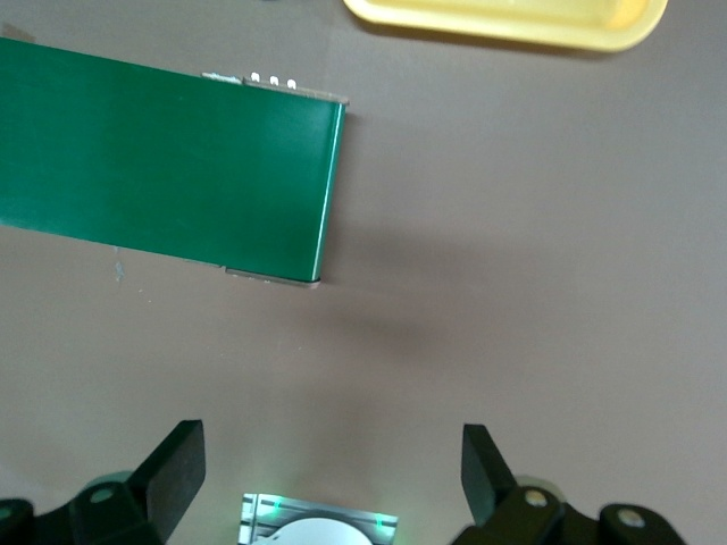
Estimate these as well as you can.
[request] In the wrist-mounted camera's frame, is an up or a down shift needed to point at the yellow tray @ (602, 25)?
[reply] up
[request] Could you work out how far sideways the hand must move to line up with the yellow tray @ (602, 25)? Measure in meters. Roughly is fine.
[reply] right 0.21 m
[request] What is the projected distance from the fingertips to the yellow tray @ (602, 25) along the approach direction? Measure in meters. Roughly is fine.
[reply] 0.23 m
